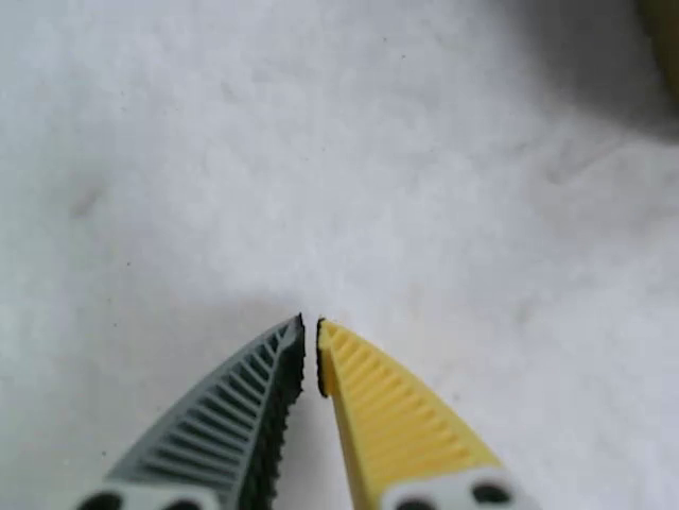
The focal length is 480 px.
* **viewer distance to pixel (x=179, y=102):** 0.167 m
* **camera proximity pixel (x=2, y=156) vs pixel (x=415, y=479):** pixel (x=415, y=479)
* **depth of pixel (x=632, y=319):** 0.133 m
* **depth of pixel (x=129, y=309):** 0.157 m
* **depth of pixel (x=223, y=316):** 0.152 m
